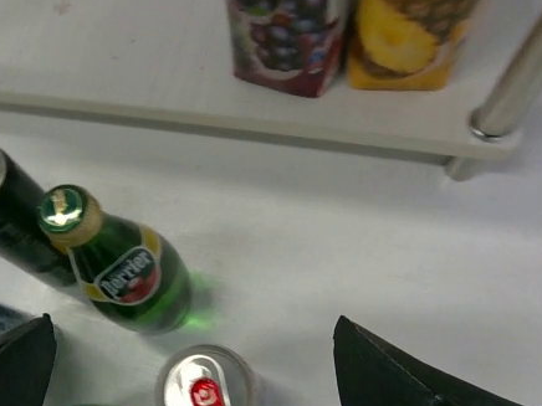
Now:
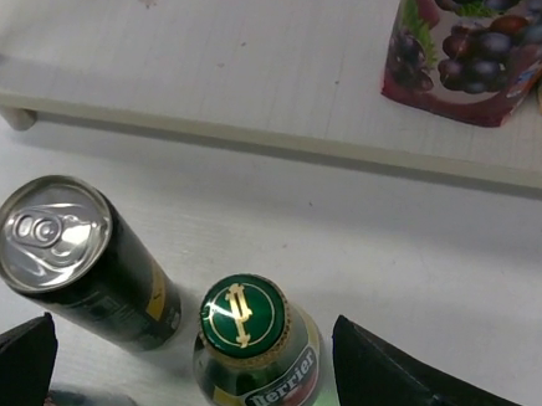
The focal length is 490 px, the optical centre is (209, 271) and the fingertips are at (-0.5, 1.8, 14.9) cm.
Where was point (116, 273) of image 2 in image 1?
[14, 207]
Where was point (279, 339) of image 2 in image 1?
[84, 220]
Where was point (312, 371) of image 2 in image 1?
[151, 269]
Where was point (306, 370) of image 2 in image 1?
[142, 266]
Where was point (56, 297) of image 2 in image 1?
out of view
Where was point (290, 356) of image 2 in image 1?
[110, 241]
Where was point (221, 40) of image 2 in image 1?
[116, 38]
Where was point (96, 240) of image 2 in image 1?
out of view
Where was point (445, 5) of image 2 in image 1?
[239, 7]
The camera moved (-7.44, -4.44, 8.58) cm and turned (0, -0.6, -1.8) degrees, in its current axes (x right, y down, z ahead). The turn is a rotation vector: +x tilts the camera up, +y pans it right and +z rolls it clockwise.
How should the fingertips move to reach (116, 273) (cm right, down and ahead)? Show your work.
Match in image 1: (14, 207)
Lens distortion: small
Corrected for the turn = (14, 207) rotated by (0, 0.6, 1.8) degrees = (22, 201)
Disparity in x = 22 - 116 = -94 px
Pixels from centre = 22 - 209 = -187 px
Depth = (focal length × move right - pixels from centre × move ahead) / disparity = (490 × (-7.44) - (-187) × 8.58) / (-94) = (-3645.6 - (-1604.46)) / (-94) = -2041.14 / (-94) = 21.7 cm
Right of the camera = (x - centre x) × depth / focal length = (116 - 209) × 21.7 / 490 = -4.1 cm
Down from the camera = (y - centre y) × depth / focal length = (273 - 271) × 21.7 / 490 = 0.1 cm
From the fingertips = (right, down, depth) - fingertips = (-4.1, 0.1, 21.7) - (-0.5, 1.8, 14.9) = (-3.6, -1.7, 6.8) cm
Between the fingers? no
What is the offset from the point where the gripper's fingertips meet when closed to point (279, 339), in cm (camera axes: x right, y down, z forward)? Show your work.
Match in image 1: (84, 220)
Lens distortion: small
Corrected for the turn = (84, 220) rotated by (0, 0.6, 1.8) degrees = (91, 216)
Disparity in x = 91 - 279 = -188 px
Pixels from centre = 91 - 209 = -118 px
Depth = (focal length × move right - pixels from centre × move ahead) / disparity = (490 × (-7.44) - (-118) × 8.58) / (-188) = (-3645.6 - (-1012.44)) / (-188) = -2633.16 / (-188) = 14.0 cm
Right of the camera = (x - centre x) × depth / focal length = (279 - 209) × 14.0 / 490 = 2.0 cm
Down from the camera = (y - centre y) × depth / focal length = (339 - 271) × 14.0 / 490 = 1.9 cm
From the fingertips = (right, down, depth) - fingertips = (2.0, 1.9, 14.0) - (-0.5, 1.8, 14.9) = (2.5, 0.1, -0.9) cm
Between the fingers? maybe
